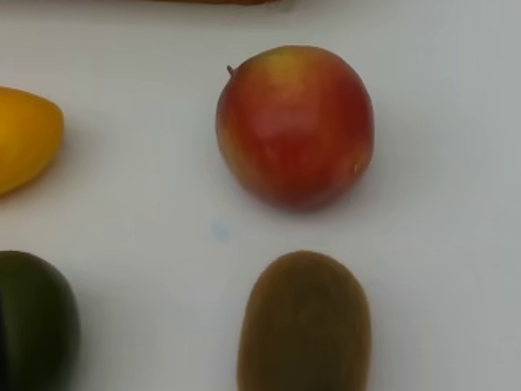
From the camera's view, which of the two is not the leftmost: the green avocado @ (24, 329) or the round red pomegranate @ (296, 128)? Answer in JSON.
Answer:
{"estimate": "the round red pomegranate"}
Suppose I mirror this picture across its vertical axis. Would the green avocado @ (24, 329) then appear on the right or left? Answer in JSON.
Answer:
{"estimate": "right"}
In pixel coordinates where y counts downward from the top row, which of the round red pomegranate @ (296, 128) or the green avocado @ (24, 329) has the smaller y value? Answer in JSON.
Answer:
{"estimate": "the round red pomegranate"}
